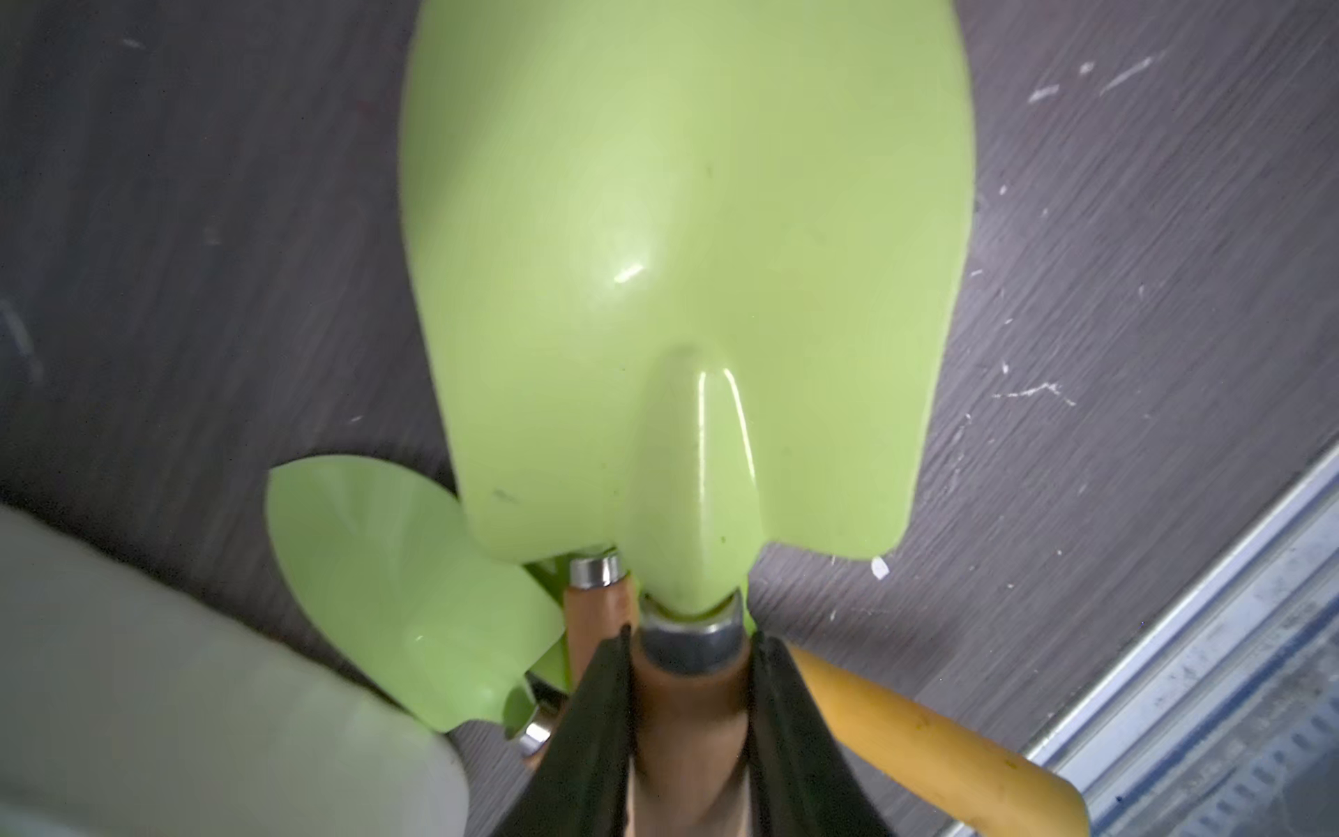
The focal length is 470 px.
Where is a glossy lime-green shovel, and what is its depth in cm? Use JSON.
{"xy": [443, 620], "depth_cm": 14.3}
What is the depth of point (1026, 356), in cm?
15.5
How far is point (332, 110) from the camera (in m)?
0.120
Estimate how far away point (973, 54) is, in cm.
13.0
